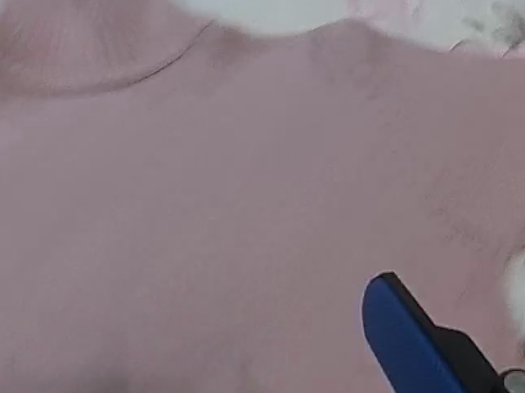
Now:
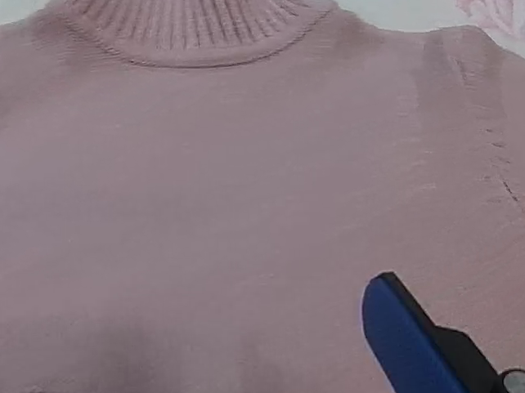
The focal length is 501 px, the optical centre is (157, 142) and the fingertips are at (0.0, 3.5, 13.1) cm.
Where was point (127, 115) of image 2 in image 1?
[34, 137]
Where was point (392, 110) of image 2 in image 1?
[274, 105]
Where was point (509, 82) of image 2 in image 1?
[396, 66]
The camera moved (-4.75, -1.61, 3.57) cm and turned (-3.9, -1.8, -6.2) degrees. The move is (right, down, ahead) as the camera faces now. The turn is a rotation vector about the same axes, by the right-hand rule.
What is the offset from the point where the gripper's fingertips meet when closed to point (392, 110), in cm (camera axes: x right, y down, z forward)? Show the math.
Same point in image 1: (274, 105)
Lens distortion: too large to triangulate
Estimated depth ≈ 25.6 cm
Right of the camera ≈ 13.1 cm
Down from the camera ≈ -1.8 cm
From the fingertips = (right, down, depth) - fingertips = (13.1, -1.8, 25.6) - (0.0, 3.5, 13.1) = (13.1, -5.3, 12.5) cm
Is that point where the fingertips would close? no
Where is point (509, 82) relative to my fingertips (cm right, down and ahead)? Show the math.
Same point in image 1: (396, 66)
Lens distortion: too large to triangulate
Estimated depth ≈ 25.8 cm
Right of the camera ≈ 22.2 cm
Down from the camera ≈ -3.8 cm
From the fingertips = (right, down, depth) - fingertips = (22.2, -3.8, 25.8) - (0.0, 3.5, 13.1) = (22.2, -7.3, 12.7) cm
Is that point where the fingertips would close? no
